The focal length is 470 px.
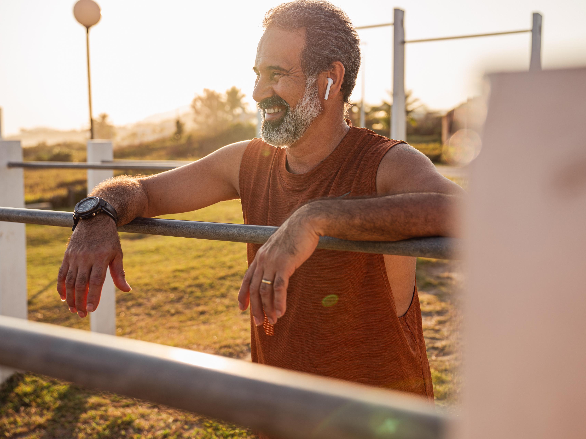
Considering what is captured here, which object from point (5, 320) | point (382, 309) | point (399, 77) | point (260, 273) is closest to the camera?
point (5, 320)

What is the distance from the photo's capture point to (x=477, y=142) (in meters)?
0.25

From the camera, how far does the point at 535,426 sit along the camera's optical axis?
254mm

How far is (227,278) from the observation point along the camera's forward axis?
615 cm

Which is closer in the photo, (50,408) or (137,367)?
(137,367)

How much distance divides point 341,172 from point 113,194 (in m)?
0.88

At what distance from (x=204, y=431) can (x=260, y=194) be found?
6.31ft

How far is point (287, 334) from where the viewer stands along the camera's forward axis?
5.87ft

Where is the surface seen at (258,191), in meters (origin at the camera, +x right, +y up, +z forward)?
(-0.15, 0.12, 2.07)

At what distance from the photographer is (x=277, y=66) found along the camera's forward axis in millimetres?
2142

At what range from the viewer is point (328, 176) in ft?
6.14

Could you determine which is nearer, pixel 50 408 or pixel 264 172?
pixel 264 172

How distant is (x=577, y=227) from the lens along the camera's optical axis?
24 cm

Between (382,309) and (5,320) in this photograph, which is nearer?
(5,320)

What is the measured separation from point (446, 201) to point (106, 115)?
41.8 m

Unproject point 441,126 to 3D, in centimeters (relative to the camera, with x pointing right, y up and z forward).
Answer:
(605, 381, 1923)

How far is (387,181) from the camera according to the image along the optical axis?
1706 millimetres

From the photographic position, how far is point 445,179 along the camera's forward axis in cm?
153

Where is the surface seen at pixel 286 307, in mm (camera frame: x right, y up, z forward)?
(-23, -328, 1762)

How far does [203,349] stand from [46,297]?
2.70m

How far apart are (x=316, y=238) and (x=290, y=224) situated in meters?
0.08

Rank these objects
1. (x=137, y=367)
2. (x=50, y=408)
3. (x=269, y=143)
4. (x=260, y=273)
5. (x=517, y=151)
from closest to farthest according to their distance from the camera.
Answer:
(x=517, y=151) → (x=137, y=367) → (x=260, y=273) → (x=269, y=143) → (x=50, y=408)

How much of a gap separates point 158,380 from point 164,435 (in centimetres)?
320
